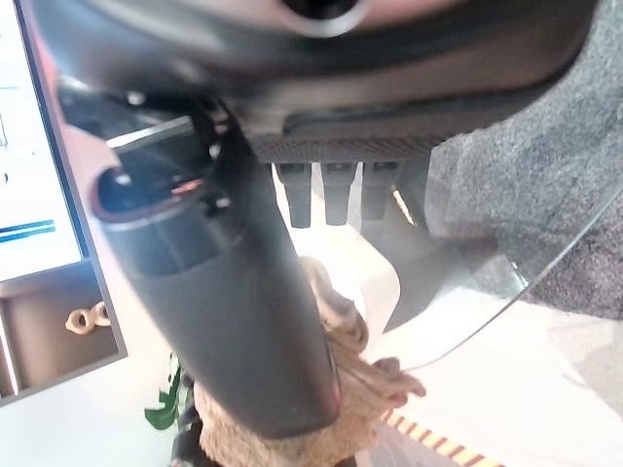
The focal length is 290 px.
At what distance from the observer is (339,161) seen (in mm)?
81

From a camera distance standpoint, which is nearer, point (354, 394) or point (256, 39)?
point (256, 39)

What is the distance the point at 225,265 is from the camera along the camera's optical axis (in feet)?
0.218

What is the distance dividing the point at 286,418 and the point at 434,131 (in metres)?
0.117

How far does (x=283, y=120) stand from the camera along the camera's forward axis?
0.197 ft

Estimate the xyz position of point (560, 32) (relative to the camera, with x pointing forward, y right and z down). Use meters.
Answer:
(0.040, 0.035, -0.029)

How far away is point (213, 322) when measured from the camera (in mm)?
73

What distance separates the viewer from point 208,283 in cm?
6.7

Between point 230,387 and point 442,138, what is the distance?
86 millimetres

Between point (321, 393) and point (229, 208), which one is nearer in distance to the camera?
point (229, 208)

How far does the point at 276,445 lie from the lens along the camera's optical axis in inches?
5.89

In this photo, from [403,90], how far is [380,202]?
88mm

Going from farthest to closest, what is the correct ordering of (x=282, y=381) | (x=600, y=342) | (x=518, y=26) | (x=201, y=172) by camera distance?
(x=600, y=342) → (x=282, y=381) → (x=201, y=172) → (x=518, y=26)

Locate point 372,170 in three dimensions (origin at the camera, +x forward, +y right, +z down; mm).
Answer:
(112, 24, -28)

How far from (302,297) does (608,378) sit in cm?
77.8

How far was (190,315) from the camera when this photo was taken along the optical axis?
70 millimetres

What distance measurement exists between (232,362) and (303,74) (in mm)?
72

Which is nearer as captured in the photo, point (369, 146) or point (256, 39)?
point (256, 39)

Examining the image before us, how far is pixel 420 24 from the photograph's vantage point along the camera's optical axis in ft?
0.129

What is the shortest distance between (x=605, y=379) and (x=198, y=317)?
81.0cm

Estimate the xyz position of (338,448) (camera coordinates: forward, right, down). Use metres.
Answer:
(0.167, 0.016, 0.116)

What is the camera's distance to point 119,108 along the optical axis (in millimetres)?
55

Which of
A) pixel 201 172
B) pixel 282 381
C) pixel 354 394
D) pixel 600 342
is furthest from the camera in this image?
pixel 600 342
